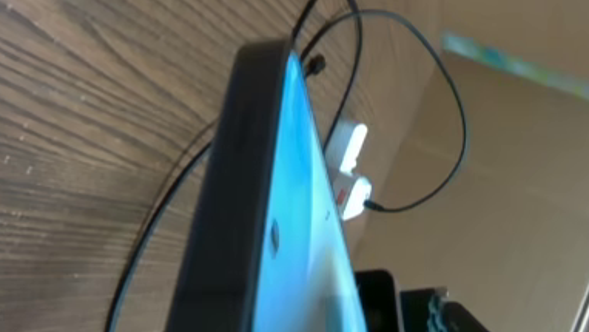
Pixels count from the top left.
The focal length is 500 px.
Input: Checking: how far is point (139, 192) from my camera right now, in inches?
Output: 11.8 in
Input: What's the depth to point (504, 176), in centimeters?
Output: 95.0 cm
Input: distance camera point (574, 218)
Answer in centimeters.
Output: 89.9 cm
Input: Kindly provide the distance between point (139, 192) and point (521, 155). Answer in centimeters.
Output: 84.1 cm
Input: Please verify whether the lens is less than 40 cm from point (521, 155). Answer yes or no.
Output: no
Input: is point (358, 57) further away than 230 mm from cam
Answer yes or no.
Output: yes
